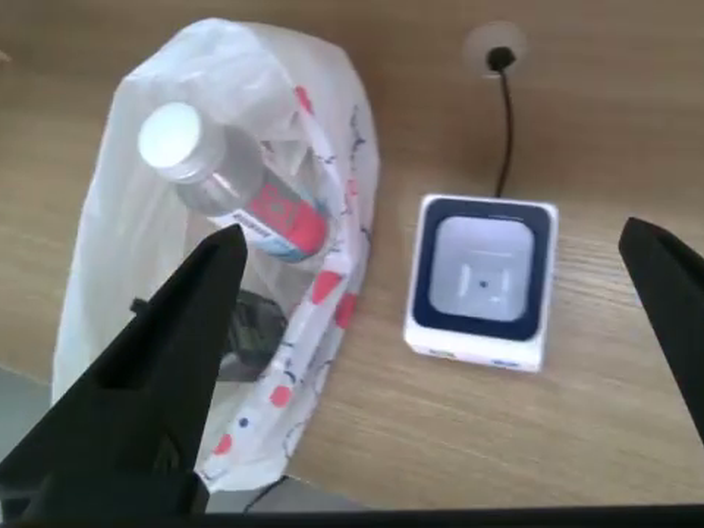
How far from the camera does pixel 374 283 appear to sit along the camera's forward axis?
0.392 meters

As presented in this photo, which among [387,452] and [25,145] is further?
[25,145]

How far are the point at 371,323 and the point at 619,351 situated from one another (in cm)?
18.4

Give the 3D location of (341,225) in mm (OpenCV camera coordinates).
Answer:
(-6, -26, 317)

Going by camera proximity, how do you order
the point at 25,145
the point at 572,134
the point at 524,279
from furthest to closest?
1. the point at 25,145
2. the point at 572,134
3. the point at 524,279

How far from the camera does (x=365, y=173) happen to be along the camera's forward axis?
372 millimetres

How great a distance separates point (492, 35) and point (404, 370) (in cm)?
30.0

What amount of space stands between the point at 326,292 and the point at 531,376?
6.31 inches

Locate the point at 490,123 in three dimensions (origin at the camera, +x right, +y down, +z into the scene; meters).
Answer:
(0.118, -0.119, 0.395)

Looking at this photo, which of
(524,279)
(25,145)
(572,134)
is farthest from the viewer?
(25,145)

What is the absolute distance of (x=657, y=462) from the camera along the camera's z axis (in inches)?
11.74

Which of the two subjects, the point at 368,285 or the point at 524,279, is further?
the point at 368,285

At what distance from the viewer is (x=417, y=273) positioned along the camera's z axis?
0.320m

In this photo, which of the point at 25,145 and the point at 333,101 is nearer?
the point at 333,101

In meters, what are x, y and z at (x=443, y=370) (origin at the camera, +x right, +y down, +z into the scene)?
(0.070, 0.080, 0.357)

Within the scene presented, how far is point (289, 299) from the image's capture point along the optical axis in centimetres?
40.5

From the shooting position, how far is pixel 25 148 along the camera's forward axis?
564mm

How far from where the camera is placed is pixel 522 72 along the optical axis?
397 millimetres

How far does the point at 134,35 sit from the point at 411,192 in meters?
0.389

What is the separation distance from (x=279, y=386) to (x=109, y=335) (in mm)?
140

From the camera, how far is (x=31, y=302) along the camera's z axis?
1.646 ft

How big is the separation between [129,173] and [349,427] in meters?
0.258

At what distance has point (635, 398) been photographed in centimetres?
31.2
